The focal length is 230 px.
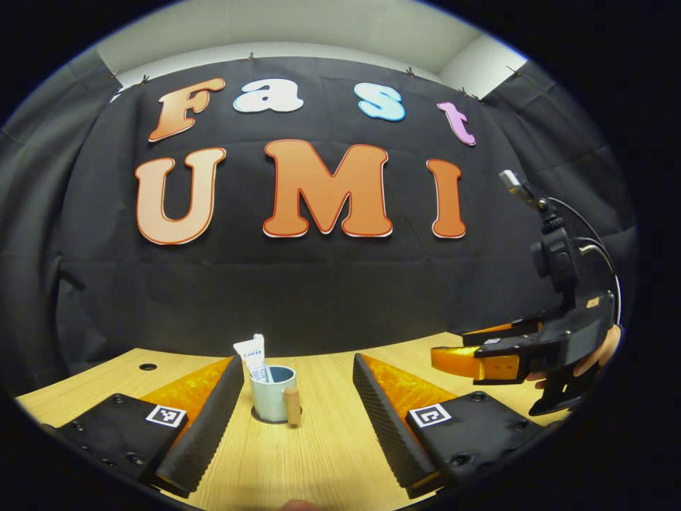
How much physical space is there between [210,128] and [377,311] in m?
0.895

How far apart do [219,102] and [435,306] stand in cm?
116.9

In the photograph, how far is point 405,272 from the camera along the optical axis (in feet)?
2.371

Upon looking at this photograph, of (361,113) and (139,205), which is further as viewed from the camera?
(361,113)

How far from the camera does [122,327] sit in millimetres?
452

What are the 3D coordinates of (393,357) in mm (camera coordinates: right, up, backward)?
(182, -362, -646)

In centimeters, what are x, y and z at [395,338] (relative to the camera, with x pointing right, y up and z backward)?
(19.8, -31.5, -71.7)

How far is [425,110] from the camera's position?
2.604ft

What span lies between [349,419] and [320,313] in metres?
0.367

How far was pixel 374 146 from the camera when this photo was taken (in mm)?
695

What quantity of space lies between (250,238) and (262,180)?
196 millimetres

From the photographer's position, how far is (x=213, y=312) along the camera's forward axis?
0.566 metres

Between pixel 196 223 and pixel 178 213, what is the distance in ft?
0.249

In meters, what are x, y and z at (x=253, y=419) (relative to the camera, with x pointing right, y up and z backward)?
(-0.149, -0.361, -0.305)

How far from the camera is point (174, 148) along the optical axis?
52.9 centimetres

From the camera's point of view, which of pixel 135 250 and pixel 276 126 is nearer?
pixel 135 250

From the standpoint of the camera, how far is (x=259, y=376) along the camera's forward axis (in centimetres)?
32.8

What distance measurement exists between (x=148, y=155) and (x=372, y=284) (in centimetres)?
91.9

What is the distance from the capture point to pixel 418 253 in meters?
0.734

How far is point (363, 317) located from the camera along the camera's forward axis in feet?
2.247
